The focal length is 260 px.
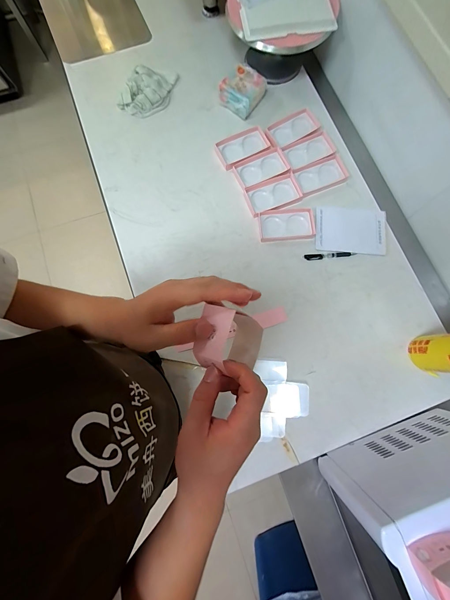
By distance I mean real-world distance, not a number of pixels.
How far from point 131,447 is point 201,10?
1.290 meters

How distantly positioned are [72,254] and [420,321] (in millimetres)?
1838

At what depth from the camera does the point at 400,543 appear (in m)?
0.348

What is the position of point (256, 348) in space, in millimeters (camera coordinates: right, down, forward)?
(40, 60, 316)

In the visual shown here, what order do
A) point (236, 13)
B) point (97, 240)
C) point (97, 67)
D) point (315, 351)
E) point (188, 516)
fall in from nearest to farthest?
1. point (188, 516)
2. point (315, 351)
3. point (236, 13)
4. point (97, 67)
5. point (97, 240)

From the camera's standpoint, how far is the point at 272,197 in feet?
2.328

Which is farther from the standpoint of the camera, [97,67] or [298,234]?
[97,67]

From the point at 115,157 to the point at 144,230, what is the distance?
0.247m

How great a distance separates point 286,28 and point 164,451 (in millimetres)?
999

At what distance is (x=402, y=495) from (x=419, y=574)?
3.32 inches

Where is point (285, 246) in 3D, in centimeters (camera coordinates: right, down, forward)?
(16.3, -14.5, 69.0)

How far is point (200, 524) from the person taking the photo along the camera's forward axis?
242mm

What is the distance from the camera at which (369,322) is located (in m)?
0.659

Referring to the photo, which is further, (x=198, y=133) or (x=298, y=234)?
(x=198, y=133)

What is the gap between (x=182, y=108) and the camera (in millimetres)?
792

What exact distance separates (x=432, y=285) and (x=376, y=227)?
22.1 cm

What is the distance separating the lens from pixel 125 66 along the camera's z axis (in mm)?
804

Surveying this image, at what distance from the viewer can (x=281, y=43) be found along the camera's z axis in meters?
0.682

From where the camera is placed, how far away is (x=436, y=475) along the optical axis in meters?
0.409

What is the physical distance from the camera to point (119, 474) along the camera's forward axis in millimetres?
262

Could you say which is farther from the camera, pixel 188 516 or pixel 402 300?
pixel 402 300

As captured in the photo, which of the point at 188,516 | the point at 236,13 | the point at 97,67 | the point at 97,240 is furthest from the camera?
the point at 97,240

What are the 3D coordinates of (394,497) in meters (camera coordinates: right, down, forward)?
(0.260, 0.303, 0.392)
